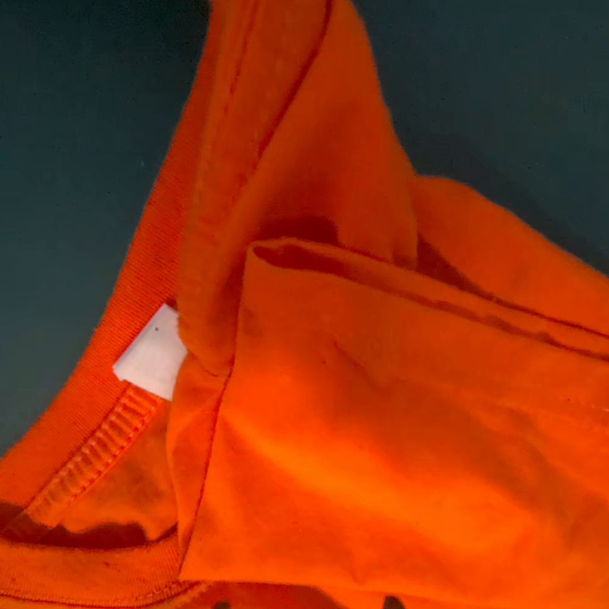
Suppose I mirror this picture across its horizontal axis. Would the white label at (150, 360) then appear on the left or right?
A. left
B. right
A
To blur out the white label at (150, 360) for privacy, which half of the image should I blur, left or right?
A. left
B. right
A
